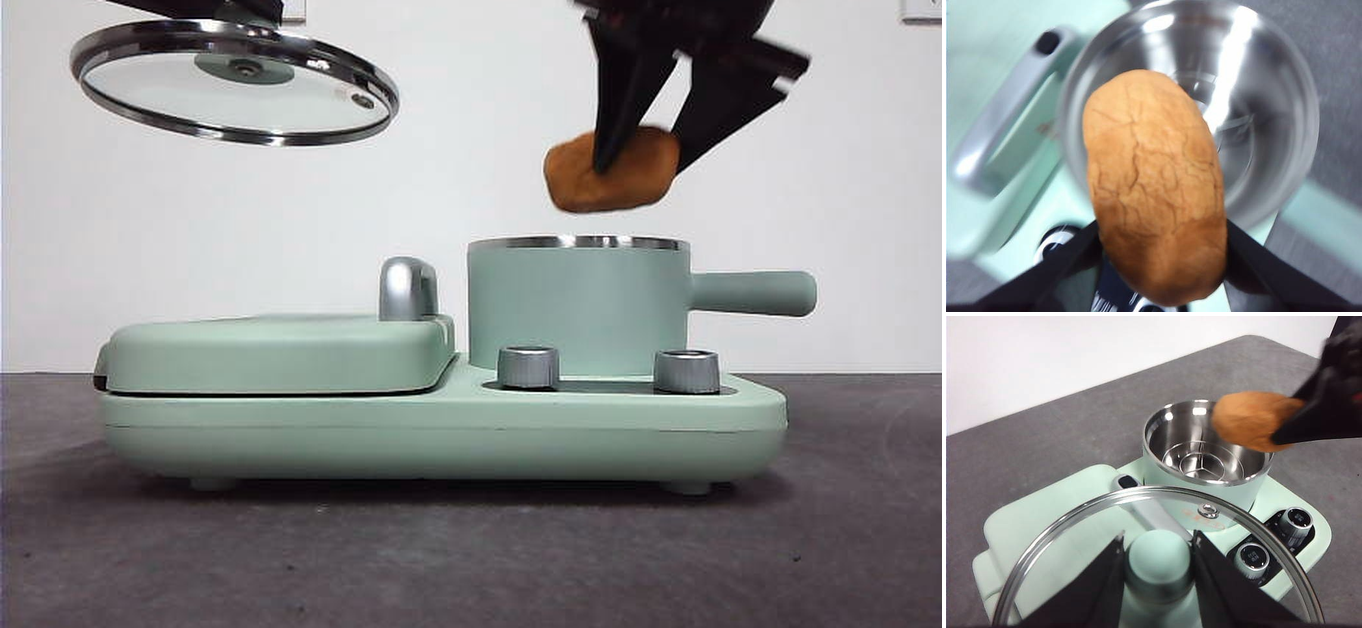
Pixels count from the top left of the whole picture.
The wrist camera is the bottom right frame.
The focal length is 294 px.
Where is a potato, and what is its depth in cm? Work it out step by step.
Pixel: (1252, 421)
Edges: (1246, 447), (1262, 392)
Size in pixels = sqrt((1262 - 1246)^2 + (447 - 392)^2) = 57 px
Actual size ≈ 4.8 cm
Distance from the camera = focal length * actual size / size in pixels = 294 * 4.8 / 57 = 24.8 cm
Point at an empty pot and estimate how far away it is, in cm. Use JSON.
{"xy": [1206, 452], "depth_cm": 42.4}
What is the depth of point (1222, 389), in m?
0.716
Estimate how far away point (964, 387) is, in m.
0.533
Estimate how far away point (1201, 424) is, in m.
0.420
